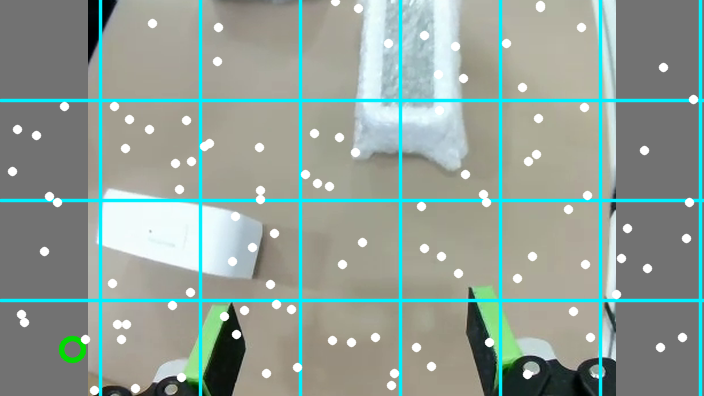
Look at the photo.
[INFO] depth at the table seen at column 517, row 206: 0.329 m.
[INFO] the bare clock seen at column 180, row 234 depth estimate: 0.289 m.
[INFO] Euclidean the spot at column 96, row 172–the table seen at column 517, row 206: 0.428 m.
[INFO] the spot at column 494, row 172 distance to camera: 0.339 m.
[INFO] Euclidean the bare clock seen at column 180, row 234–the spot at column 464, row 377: 0.245 m.
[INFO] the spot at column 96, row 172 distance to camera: 0.402 m.
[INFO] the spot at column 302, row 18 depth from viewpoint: 0.405 m.
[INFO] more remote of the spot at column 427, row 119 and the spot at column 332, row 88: The spot at column 332, row 88.
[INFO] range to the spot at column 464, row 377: 0.303 m.
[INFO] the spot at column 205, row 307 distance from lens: 0.348 m.
